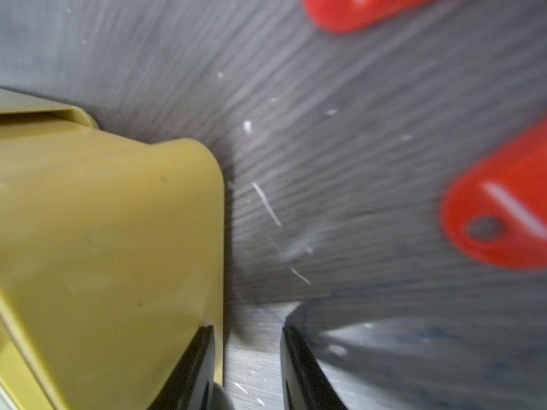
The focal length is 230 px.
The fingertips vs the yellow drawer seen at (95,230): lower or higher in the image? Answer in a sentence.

The fingertips are lower in the image.

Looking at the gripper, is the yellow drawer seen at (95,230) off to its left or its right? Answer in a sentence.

Relative to my fingers, the yellow drawer seen at (95,230) is on my left.

